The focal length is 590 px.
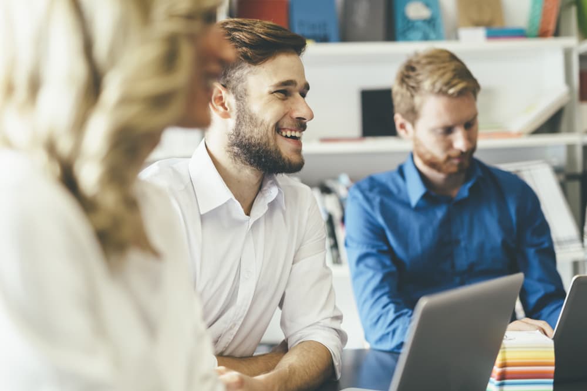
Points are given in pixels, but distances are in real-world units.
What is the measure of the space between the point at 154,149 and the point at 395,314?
1.01 metres

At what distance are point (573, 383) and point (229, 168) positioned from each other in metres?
0.92

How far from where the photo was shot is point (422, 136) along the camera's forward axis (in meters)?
1.90

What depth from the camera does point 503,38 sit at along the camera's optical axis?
2.57 m

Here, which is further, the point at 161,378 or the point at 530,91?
the point at 530,91

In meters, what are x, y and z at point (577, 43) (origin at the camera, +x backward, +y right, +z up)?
(-2.55, 1.24, 0.66)

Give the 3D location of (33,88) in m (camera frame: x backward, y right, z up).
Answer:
(-0.57, -0.25, 0.10)

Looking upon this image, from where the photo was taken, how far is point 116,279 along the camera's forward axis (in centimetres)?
60

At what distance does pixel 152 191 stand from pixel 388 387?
1.93 feet

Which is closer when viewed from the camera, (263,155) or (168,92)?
(168,92)

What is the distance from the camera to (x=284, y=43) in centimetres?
156

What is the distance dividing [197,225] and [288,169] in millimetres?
305

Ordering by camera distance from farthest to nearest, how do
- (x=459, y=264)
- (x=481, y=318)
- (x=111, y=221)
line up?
1. (x=459, y=264)
2. (x=481, y=318)
3. (x=111, y=221)

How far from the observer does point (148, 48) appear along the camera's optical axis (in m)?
0.58

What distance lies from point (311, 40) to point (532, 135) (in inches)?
43.1

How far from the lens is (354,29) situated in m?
2.58

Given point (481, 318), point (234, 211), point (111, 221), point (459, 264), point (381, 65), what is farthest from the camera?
point (381, 65)

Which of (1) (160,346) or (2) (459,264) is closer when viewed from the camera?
(1) (160,346)

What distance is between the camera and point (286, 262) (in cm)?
147

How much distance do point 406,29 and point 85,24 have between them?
7.17ft

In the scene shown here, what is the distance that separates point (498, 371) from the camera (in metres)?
0.99

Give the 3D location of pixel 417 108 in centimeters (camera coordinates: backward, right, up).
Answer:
(-193, 41, 29)

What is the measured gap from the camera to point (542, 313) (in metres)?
1.70
